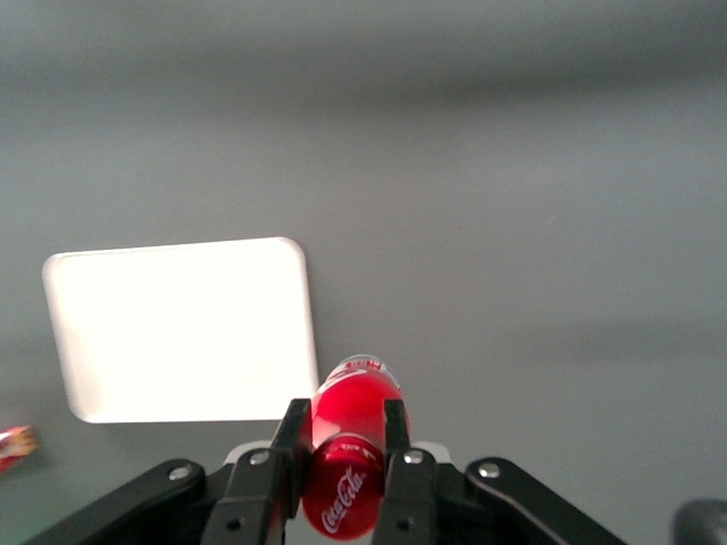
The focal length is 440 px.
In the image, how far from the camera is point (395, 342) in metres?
0.61

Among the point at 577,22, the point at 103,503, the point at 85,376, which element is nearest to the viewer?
the point at 103,503

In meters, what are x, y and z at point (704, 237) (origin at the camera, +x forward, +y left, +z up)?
(0.563, -0.437, 0.046)

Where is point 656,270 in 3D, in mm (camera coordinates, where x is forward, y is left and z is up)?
(574, -380, 3)

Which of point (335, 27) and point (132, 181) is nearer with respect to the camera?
point (335, 27)

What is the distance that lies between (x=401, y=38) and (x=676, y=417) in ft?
2.09

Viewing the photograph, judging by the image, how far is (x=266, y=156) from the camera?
0.58 metres

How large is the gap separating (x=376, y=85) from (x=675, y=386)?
1.890 feet

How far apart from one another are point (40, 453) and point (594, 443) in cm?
84.5

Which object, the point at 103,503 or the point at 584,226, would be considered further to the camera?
the point at 584,226

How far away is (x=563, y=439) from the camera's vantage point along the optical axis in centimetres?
62.6

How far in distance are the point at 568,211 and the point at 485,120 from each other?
0.16 meters

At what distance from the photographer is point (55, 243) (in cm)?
61.6

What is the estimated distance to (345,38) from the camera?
54.4 centimetres

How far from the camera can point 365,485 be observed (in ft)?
0.43

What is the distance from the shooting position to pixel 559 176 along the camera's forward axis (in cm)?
56.0

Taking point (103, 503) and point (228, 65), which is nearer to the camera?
point (103, 503)

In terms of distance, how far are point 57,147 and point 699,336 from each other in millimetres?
909

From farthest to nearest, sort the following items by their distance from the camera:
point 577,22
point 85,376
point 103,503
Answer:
1. point 85,376
2. point 577,22
3. point 103,503

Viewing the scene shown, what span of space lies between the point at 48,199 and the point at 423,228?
20.55 inches

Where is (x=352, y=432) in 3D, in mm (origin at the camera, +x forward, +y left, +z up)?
(147, 5, -54)

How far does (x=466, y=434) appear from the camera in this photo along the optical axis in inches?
24.92

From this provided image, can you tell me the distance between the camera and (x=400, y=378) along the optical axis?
624 mm
